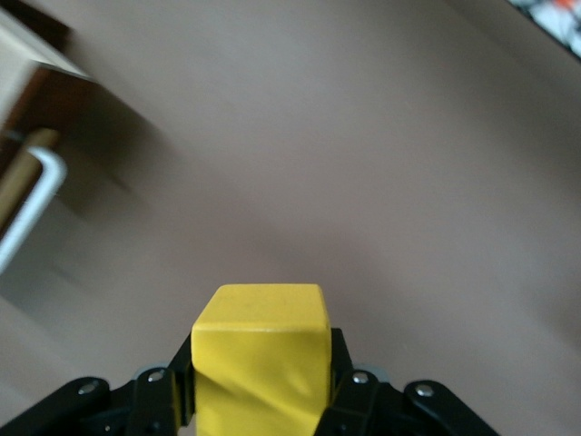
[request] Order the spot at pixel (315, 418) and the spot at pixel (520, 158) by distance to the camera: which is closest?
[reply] the spot at pixel (315, 418)
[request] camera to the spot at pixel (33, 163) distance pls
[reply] approximately 35.4 cm
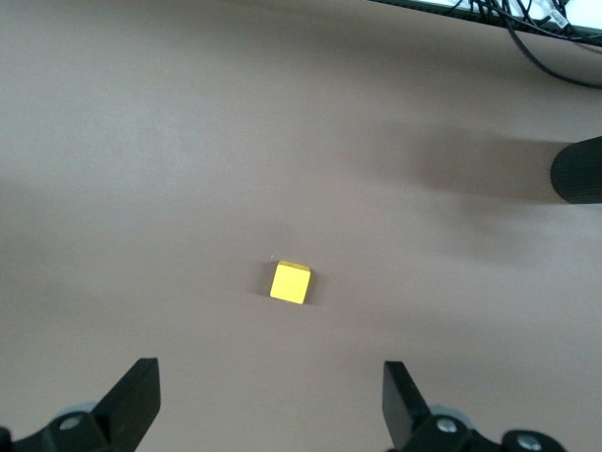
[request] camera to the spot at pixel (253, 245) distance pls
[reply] approximately 59.8 cm
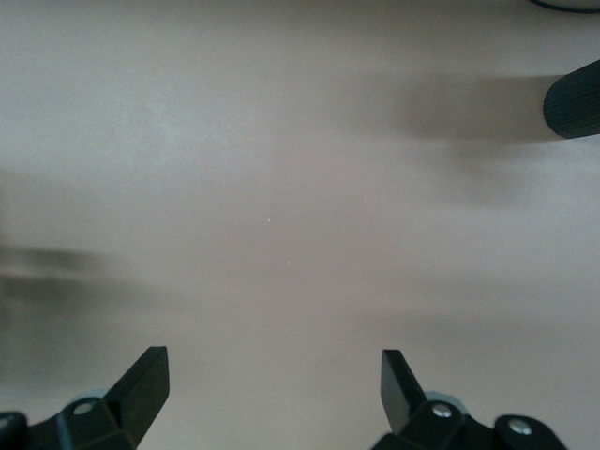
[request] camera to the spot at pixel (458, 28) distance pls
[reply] approximately 53.6 cm
